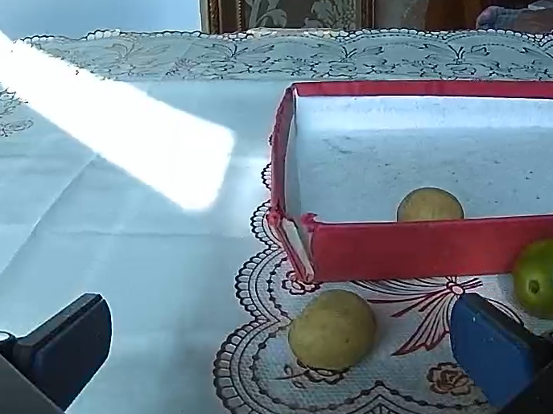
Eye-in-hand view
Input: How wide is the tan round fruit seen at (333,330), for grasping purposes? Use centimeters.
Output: Close to 2.8 centimetres.
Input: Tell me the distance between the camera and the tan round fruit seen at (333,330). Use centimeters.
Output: 19.7 centimetres.
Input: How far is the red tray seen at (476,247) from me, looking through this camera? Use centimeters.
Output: Around 24.1 centimetres.
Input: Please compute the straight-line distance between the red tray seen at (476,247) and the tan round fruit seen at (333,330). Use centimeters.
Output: Roughly 8.0 centimetres.
